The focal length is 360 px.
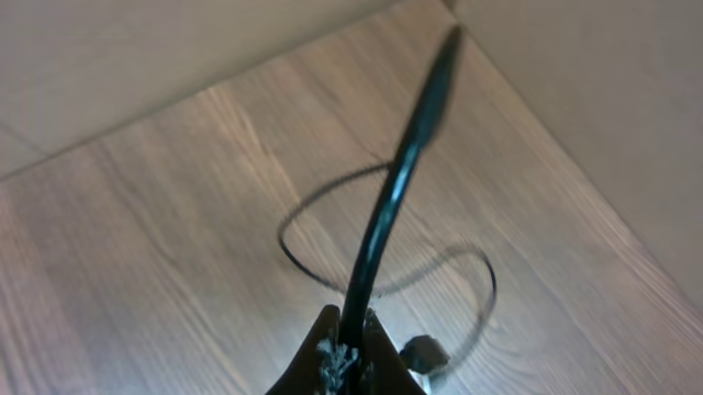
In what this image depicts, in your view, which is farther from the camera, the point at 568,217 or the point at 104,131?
the point at 568,217

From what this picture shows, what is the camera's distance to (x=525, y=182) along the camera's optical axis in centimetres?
51.5

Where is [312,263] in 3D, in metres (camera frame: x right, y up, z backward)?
(-0.049, -0.080, -0.435)

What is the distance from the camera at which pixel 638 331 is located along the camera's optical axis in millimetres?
473

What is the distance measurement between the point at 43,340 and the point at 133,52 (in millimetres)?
317

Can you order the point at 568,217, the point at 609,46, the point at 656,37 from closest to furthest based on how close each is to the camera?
the point at 656,37
the point at 609,46
the point at 568,217

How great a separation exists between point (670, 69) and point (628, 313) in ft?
1.026

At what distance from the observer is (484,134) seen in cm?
53.0

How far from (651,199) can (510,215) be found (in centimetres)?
17.9

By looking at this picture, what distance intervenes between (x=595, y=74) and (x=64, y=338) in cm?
68.7

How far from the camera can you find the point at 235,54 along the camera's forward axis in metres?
0.475

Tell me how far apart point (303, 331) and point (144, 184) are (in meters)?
0.261

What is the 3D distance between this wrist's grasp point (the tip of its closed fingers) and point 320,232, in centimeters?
35.5

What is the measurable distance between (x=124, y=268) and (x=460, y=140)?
0.462m

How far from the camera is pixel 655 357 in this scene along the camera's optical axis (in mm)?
466

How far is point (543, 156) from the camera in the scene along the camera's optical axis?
1.752ft

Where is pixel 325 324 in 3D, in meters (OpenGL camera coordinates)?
(-0.006, -0.028, -0.080)

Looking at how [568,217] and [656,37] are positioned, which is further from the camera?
[568,217]

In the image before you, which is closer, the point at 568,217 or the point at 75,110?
the point at 75,110

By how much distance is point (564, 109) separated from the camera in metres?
0.506

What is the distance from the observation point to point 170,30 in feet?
1.247

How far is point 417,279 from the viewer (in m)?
0.449

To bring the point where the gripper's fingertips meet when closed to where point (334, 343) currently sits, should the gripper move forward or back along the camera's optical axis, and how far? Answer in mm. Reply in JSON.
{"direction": "back", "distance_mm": 23}

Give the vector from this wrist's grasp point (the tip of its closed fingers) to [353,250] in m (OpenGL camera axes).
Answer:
(0.002, -0.032, -0.352)

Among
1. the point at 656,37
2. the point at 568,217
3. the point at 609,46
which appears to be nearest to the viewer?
the point at 656,37

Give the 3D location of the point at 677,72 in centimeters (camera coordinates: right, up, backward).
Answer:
(34.6, 13.4, -37.7)

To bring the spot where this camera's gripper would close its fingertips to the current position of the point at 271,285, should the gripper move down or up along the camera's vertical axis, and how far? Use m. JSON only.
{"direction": "down", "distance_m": 0.070}
